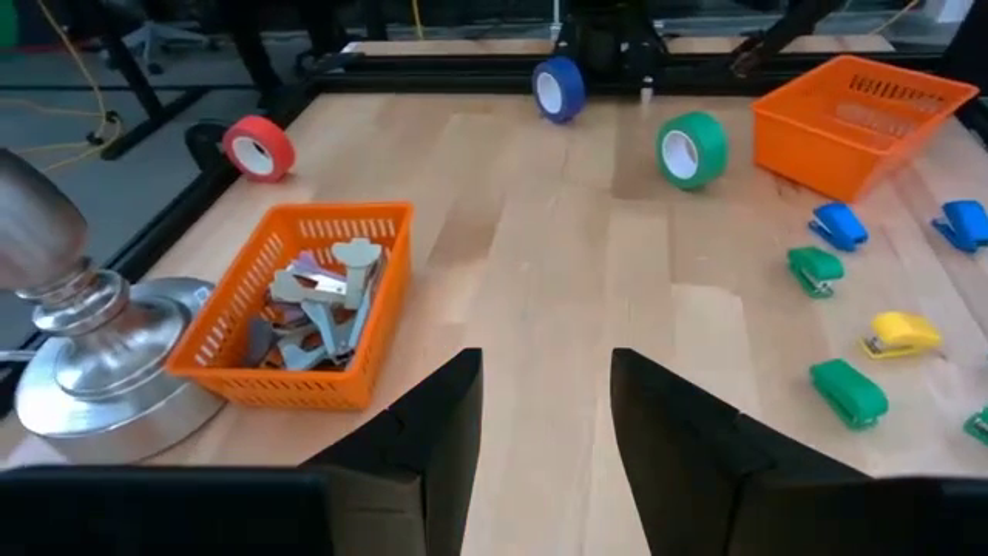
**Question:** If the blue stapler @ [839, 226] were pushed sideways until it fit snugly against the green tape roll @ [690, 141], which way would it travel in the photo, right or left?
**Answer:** left

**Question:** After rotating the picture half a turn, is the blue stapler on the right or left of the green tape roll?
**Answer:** left

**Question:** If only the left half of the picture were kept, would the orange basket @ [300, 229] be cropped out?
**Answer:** no

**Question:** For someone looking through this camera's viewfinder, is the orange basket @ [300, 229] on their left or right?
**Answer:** left

